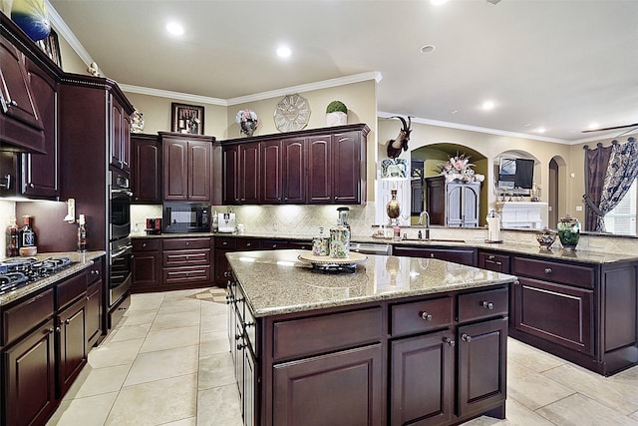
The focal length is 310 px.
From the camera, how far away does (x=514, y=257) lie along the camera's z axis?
3.11 metres

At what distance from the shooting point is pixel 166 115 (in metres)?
5.29

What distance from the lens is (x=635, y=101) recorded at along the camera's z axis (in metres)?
5.64

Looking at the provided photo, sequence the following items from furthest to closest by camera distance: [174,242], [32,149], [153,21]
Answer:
[174,242] > [153,21] > [32,149]

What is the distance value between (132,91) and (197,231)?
2.56m

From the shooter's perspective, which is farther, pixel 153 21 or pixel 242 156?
pixel 242 156

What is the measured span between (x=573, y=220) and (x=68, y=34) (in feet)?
18.9

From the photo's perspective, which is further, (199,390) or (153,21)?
(153,21)

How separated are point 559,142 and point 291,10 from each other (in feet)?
29.0

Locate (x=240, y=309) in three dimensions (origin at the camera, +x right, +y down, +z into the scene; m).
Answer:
(-0.46, 0.57, 1.81)

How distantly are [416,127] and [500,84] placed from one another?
1987 mm

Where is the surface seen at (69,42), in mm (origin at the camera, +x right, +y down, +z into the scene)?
(-2890, -1972, 3559)

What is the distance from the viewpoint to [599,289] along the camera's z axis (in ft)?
8.14

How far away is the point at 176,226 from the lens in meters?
5.31

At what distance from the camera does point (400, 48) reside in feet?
12.5

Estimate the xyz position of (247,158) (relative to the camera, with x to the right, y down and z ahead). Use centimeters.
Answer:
(-121, -93, 521)

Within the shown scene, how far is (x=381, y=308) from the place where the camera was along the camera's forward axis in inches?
59.6

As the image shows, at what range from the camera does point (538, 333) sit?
2.91 m

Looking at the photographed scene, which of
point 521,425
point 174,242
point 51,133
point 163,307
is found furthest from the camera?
point 174,242

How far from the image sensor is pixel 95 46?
381 cm

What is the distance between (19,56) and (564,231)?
15.6 feet

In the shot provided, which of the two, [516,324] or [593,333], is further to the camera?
[516,324]

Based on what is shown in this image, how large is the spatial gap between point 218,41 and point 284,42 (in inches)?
31.0
